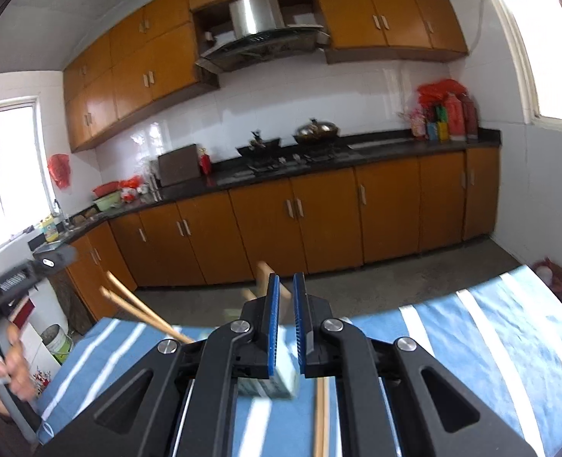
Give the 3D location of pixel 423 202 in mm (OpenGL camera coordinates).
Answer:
(896, 160, -1296)

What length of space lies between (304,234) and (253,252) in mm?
358

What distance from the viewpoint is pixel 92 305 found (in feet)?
4.17

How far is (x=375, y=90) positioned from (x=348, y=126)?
394mm

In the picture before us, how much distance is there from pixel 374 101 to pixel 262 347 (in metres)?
1.96

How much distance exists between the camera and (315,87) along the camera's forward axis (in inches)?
62.32

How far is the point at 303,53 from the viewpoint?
4.819 feet

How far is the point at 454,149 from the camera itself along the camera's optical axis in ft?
3.70

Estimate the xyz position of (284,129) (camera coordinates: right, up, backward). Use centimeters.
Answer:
(2.7, 77.2, -173.8)

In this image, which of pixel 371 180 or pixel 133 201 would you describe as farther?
pixel 133 201

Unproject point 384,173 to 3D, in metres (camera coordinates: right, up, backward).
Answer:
(0.603, 0.314, -1.258)

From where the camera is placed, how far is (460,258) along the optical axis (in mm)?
1315

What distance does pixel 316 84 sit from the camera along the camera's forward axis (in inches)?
61.92

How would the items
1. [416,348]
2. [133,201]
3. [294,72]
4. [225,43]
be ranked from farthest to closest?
1. [133,201]
2. [294,72]
3. [225,43]
4. [416,348]

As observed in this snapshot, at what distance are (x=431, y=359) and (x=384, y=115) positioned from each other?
1966 millimetres

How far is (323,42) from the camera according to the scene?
1.27 meters

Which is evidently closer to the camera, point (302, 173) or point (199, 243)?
point (302, 173)

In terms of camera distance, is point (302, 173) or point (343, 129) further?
point (343, 129)

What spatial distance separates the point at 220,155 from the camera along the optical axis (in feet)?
6.13

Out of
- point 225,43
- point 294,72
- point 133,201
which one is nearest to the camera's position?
point 225,43

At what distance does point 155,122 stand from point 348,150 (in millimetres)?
1697

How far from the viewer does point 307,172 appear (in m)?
1.30

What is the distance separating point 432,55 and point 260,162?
64.25 inches
